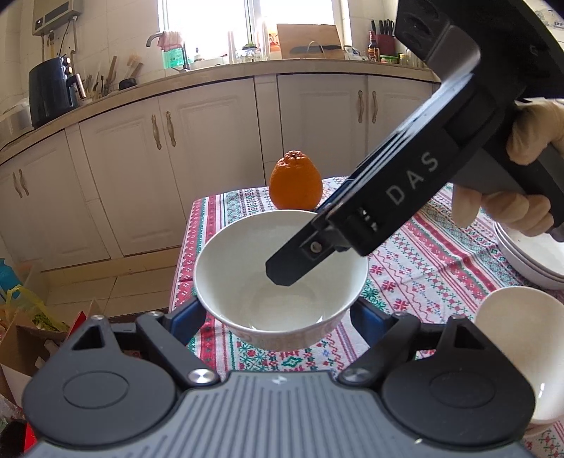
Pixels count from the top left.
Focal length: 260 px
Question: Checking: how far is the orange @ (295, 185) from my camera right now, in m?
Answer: Maybe 0.365 meters.

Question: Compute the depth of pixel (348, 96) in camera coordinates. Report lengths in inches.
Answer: I'd estimate 37.3 inches.

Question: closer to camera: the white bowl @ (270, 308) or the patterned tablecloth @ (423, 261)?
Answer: Closer: the white bowl

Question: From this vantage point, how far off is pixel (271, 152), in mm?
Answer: Looks like 1033 millimeters.

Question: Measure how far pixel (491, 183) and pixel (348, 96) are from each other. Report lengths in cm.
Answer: 102.2 centimeters

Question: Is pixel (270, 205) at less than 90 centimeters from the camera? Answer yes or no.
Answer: yes

